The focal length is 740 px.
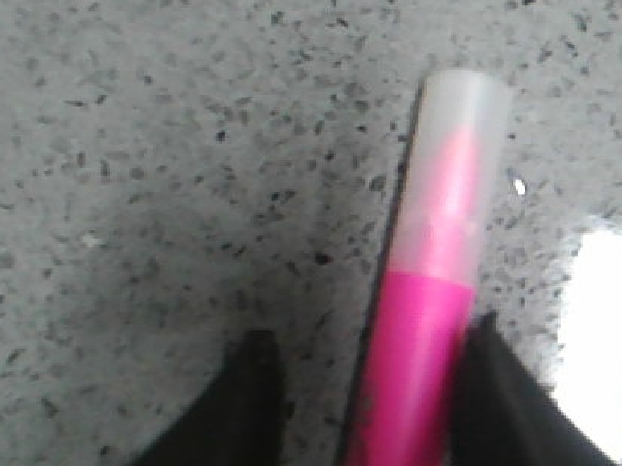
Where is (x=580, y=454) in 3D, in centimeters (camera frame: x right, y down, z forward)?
(2.9, 2.4, 8.1)

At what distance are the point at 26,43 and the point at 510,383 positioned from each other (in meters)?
0.108

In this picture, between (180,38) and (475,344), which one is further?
(180,38)

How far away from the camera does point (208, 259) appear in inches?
5.36

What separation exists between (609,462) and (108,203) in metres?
0.096

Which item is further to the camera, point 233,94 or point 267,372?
point 233,94

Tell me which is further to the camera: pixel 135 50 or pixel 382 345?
pixel 135 50

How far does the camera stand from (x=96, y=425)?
0.137 metres

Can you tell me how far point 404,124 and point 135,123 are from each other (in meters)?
0.050

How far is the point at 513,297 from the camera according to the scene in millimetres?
128

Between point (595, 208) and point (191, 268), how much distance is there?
7.2 cm

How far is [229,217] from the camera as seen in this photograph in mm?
136

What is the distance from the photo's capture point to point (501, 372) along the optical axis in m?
0.098

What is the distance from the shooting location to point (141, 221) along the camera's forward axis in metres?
0.139

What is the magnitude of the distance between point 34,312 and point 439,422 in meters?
0.074

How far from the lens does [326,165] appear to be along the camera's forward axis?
13.5 centimetres

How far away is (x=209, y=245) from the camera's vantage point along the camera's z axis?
0.448ft

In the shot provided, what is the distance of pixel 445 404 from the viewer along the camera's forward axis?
11.7 cm

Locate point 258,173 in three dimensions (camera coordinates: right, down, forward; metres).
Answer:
(-0.010, -0.011, 0.136)

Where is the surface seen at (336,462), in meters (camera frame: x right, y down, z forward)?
(0.005, 0.038, 0.129)

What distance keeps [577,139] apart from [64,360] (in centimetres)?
9.9
